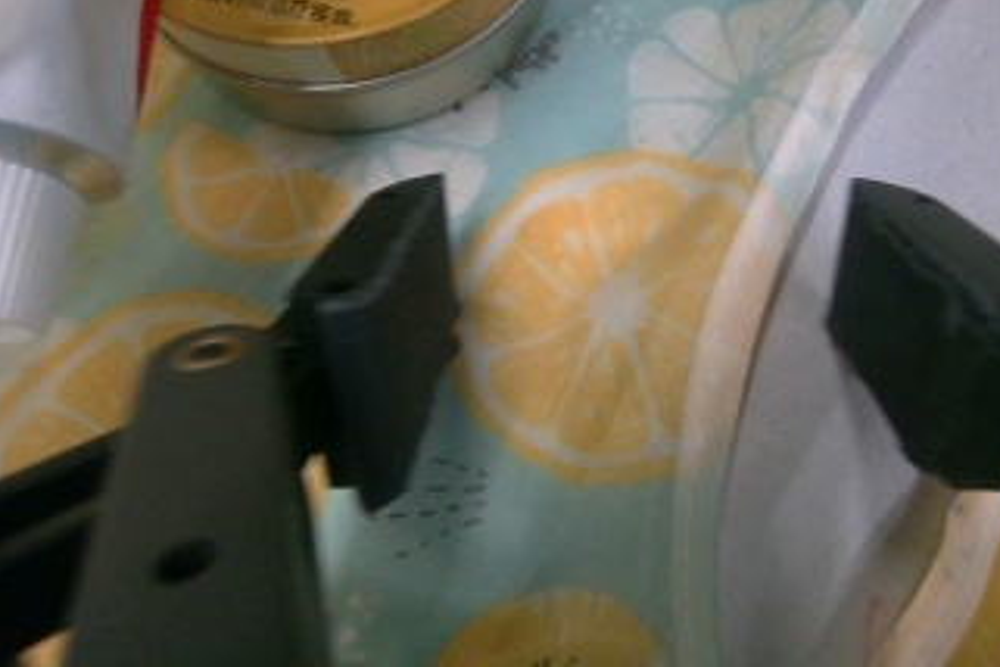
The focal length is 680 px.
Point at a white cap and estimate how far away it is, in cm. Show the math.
Pixel: (10, 210)
Endpoints: (12, 163), (12, 341)
Apparent size = 341 - 163 = 178 px
Physical size ≈ 1.8 cm
Distance from the camera = focal length · physical size / apparent size = 680 · 1.8 / 178 = 6.9 cm
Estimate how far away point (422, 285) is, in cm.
8.2
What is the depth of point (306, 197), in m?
0.11
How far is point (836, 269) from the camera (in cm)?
9.8
